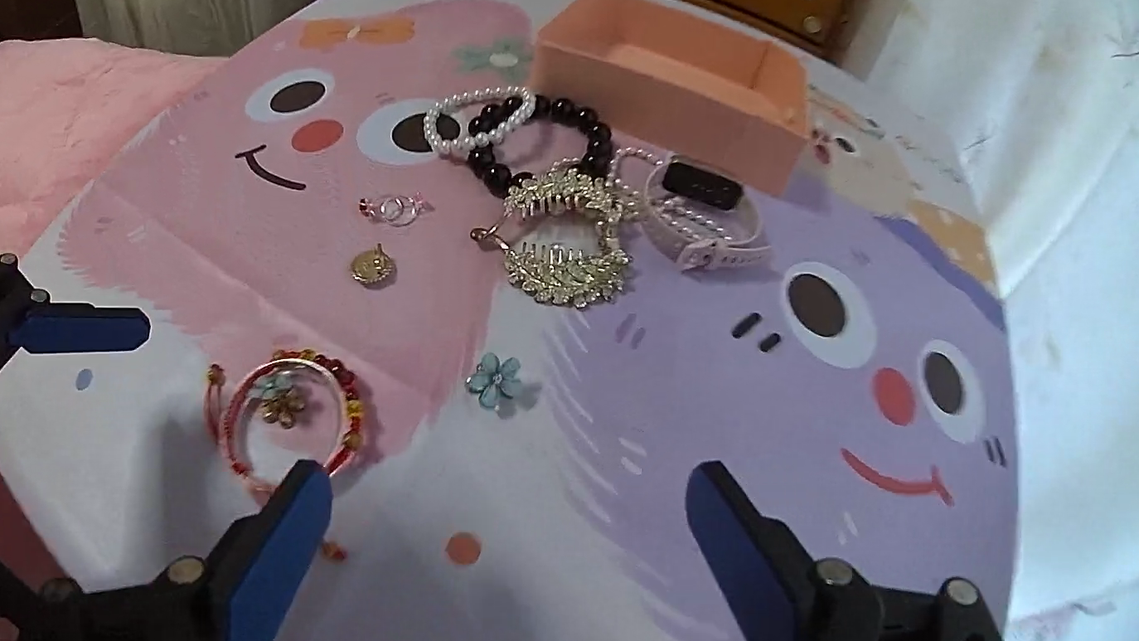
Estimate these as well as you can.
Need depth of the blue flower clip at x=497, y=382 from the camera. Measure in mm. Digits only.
205
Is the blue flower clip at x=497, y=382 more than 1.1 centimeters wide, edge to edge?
Yes
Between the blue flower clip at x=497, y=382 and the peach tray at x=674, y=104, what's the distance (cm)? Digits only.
18.9
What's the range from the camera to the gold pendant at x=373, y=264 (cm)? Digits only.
23.2
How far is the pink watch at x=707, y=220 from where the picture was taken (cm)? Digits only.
25.5
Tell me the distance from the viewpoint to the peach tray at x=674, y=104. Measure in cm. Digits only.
26.2
